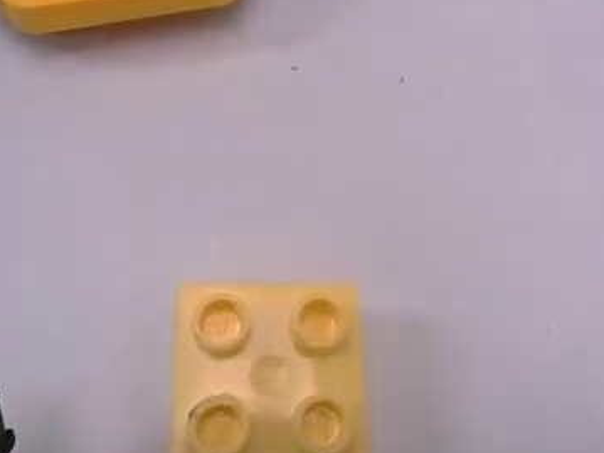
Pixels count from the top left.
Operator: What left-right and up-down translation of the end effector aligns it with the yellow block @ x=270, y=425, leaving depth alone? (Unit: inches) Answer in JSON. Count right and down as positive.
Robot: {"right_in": -0.3, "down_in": 0.4}
